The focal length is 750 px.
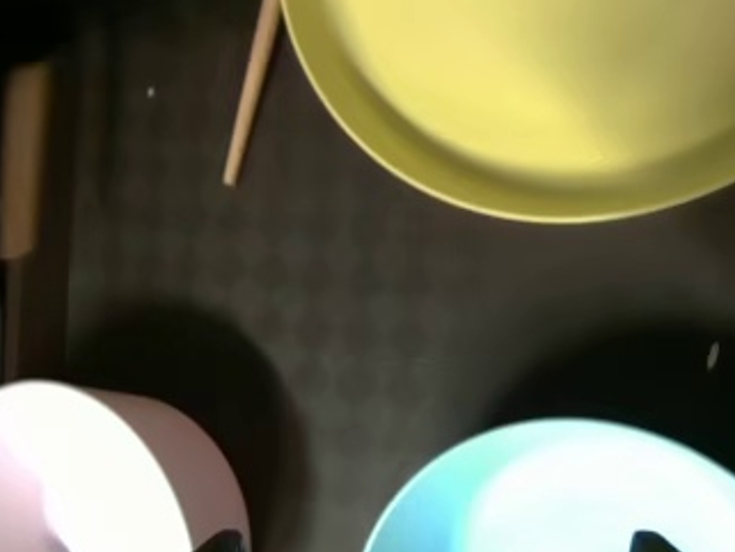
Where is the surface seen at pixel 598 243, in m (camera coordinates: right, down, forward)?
(0.067, -0.009, 0.212)

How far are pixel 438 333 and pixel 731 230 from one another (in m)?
0.091

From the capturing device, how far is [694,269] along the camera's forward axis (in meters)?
0.200

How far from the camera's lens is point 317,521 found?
0.250 meters

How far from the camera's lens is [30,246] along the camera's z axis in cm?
31.0

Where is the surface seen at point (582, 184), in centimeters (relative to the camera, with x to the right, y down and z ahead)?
(6.2, -2.6, 21.1)

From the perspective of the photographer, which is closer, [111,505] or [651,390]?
[651,390]

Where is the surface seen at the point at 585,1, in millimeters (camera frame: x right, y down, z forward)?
(63, -78, 213)

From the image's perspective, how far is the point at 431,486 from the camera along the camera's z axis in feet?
0.630

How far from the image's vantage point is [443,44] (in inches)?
9.11

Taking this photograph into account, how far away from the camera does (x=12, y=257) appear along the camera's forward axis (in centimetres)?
31.4

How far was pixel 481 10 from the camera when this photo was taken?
227 millimetres

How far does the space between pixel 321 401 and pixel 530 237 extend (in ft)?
0.292

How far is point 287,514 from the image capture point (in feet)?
0.840

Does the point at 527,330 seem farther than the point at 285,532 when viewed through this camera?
No

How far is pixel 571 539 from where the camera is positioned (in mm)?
211

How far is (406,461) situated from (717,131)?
0.442ft

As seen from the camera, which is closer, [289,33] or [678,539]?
[678,539]

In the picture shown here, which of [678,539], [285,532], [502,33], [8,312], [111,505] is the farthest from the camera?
[8,312]

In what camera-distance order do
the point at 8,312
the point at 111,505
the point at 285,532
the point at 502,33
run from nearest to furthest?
the point at 502,33 < the point at 285,532 < the point at 111,505 < the point at 8,312

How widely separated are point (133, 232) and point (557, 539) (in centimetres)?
18.7

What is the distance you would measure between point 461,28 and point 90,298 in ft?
0.566

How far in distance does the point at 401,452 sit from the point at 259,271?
0.261 feet
